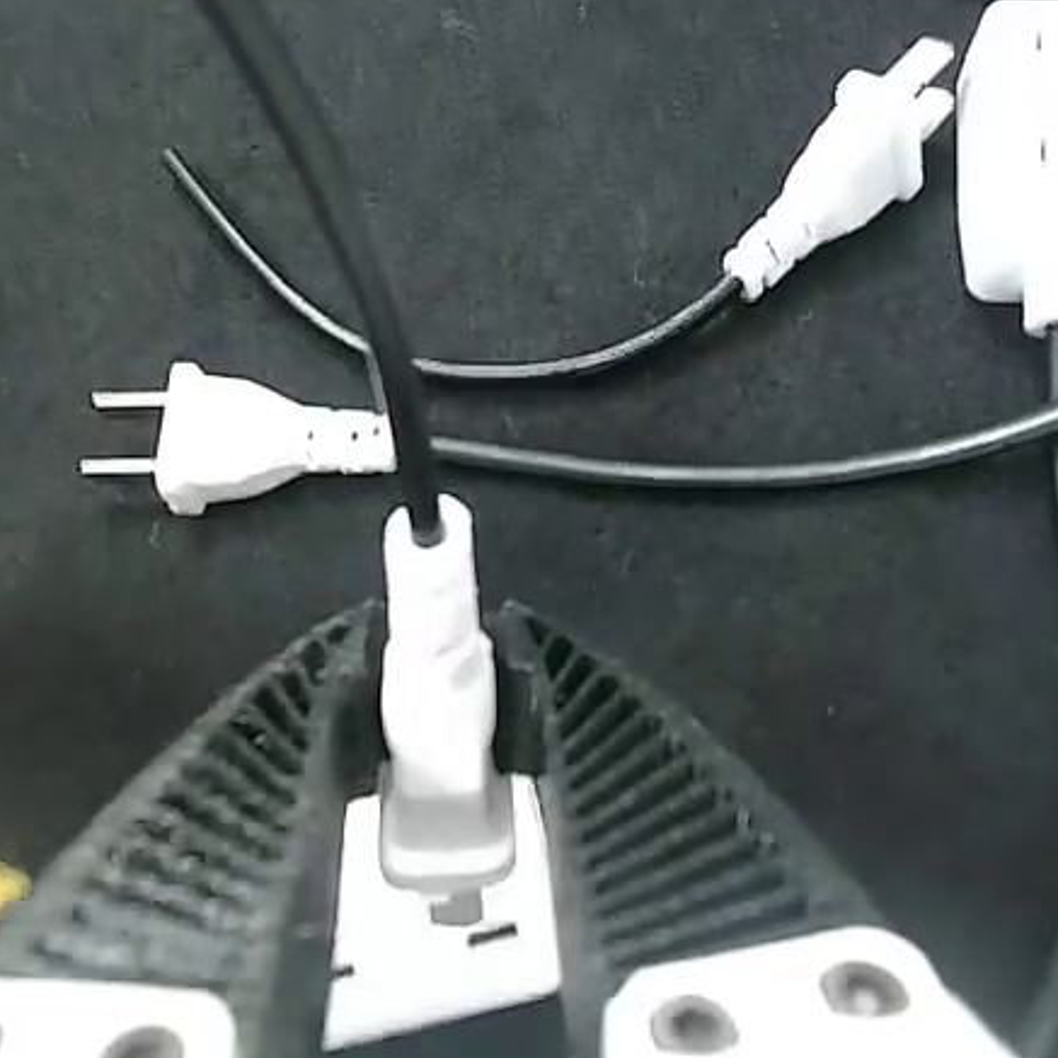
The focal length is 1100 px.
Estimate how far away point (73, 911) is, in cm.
8.4
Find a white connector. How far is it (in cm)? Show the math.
Location: (858, 168)
Edge pixels: (790, 270), (941, 42)
Span in pixels = √((941 - 790)² + (270 - 42)²) = 273 px
True span ≈ 4.6 cm
Distance = focal length × true span / span in pixels = 1100 × 4.6 / 273 = 18.5 cm
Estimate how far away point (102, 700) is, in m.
0.180
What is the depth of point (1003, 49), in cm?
18.5
